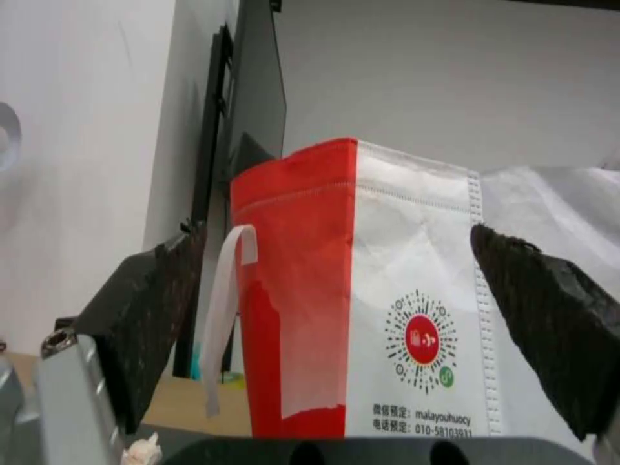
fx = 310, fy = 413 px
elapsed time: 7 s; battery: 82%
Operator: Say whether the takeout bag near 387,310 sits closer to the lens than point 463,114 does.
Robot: yep
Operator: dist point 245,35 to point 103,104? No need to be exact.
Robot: 17 inches
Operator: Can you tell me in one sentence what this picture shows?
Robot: A red and white bag with printed text and a round code stands between two dark gripper fingers, with pale walls behind it.
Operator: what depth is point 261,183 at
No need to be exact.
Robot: 10 inches
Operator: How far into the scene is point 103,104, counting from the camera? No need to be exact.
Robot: 35 inches
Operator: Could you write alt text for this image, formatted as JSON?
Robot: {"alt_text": "Red and white bag with a circular code and Chinese text, seen between two dark gripper fingers"}
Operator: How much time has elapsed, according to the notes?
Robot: The elapsed time is 7 seconds.
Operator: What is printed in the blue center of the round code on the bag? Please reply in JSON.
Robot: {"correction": "The center of the round code is red, not blue", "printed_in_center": "small white symbols"}
